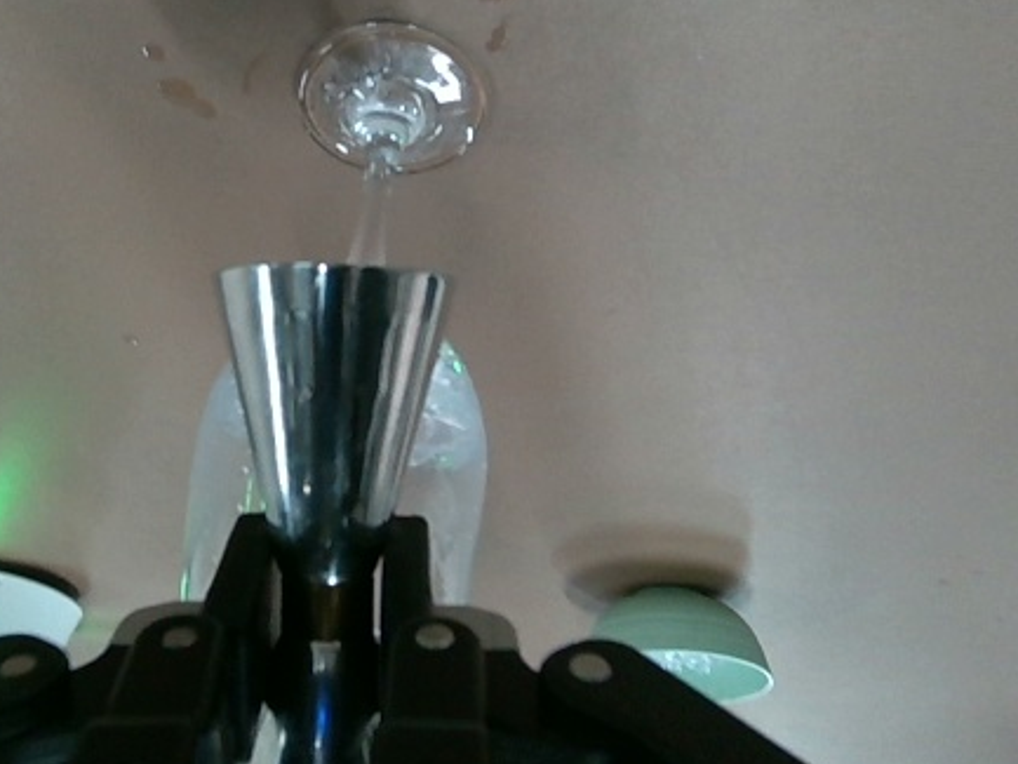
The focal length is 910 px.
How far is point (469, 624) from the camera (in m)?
0.124
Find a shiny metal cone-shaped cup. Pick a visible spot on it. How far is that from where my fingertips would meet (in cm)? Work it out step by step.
Where the fingertips would meet: pixel (328, 603), depth ≈ 16.4 cm
Shiny metal cone-shaped cup: pixel (335, 342), depth ≈ 13.6 cm
Forward = object depth - fingertip depth = 13.6 - 16.4 = -2.8 cm
Right of the fingertips ≈ 0.3 cm
Down from the fingertips ≈ -5.0 cm
Straight-line distance = √(forward² + right² + down²) = √((-2.8)² + 0.3² + (-5.0)²) = 5.7 cm
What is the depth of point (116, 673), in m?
0.117
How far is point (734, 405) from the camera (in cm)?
46.7
